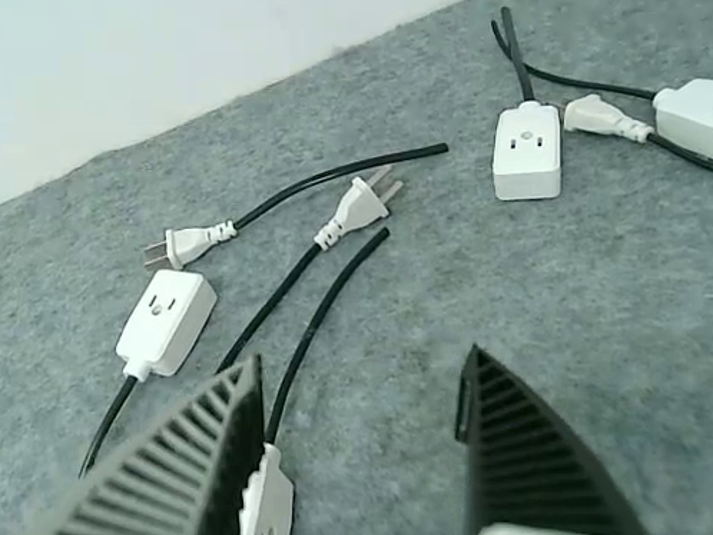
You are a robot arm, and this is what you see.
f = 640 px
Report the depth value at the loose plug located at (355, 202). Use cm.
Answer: 32.5 centimeters
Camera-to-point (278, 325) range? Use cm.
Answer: 30.7 centimeters
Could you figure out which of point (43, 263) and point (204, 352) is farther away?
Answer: Point (43, 263)
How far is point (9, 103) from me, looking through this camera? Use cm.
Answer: 41.6 centimeters
